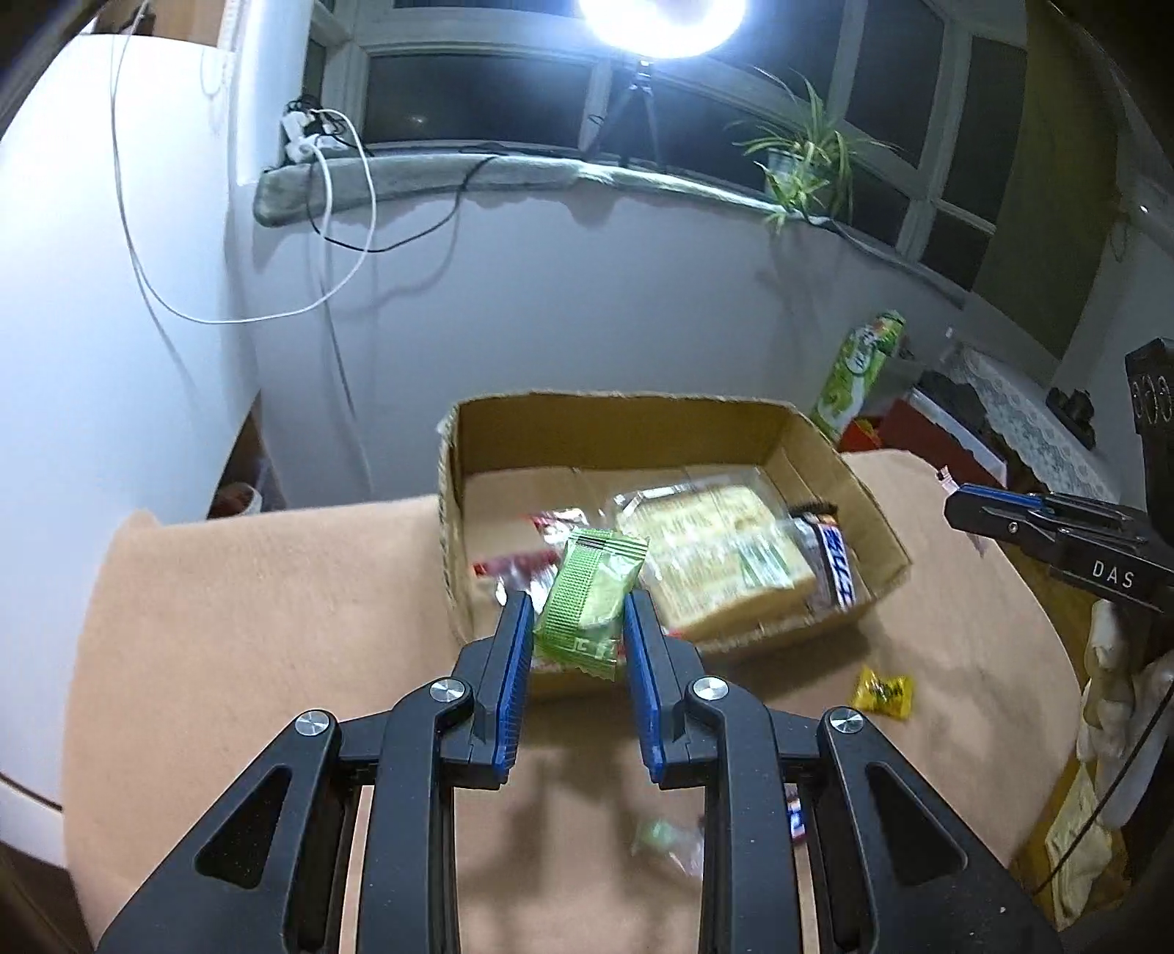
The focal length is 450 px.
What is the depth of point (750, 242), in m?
0.620
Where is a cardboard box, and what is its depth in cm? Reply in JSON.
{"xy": [830, 460], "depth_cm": 28.9}
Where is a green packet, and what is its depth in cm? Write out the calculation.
Location: (588, 606)
Edge pixels: (549, 591), (623, 608)
Span in the image = √((623 − 549)² + (608 − 591)²) = 76 px
Actual span ≈ 2.0 cm
Distance = focal length × actual span ÷ span in the image = 450 × 2.0 ÷ 76 = 11.8 cm
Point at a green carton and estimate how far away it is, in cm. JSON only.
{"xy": [859, 375], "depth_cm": 80.5}
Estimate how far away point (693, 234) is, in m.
0.593
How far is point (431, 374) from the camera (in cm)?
64.3
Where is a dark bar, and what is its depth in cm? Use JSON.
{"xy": [833, 562], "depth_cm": 24.4}
